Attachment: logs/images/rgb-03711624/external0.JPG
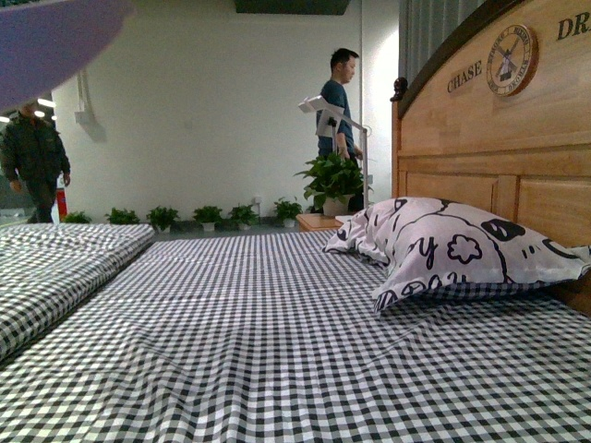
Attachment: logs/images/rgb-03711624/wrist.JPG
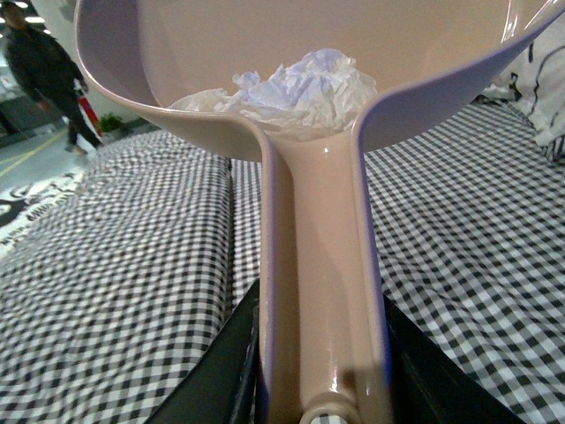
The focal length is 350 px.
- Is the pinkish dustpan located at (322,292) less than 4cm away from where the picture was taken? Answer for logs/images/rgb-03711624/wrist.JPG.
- No.
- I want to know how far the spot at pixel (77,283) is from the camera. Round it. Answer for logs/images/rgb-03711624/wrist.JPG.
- 57cm.
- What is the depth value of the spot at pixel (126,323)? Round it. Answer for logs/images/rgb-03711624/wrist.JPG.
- 47cm.
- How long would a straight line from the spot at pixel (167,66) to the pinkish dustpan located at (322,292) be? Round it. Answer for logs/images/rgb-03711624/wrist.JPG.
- 18cm.
